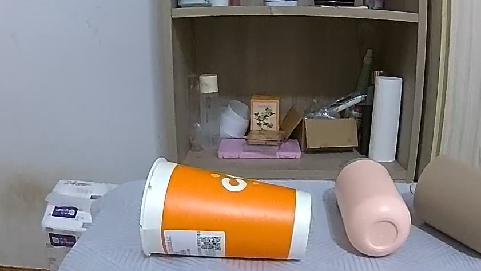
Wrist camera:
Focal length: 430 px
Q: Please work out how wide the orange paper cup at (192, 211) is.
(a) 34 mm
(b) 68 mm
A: b
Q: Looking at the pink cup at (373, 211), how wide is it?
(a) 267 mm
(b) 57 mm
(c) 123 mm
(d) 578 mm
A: b
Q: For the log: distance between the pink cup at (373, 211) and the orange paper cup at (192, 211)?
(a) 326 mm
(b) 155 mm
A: b
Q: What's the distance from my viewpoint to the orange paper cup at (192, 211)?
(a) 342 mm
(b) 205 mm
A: a
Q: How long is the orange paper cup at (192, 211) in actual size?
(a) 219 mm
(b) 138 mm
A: b
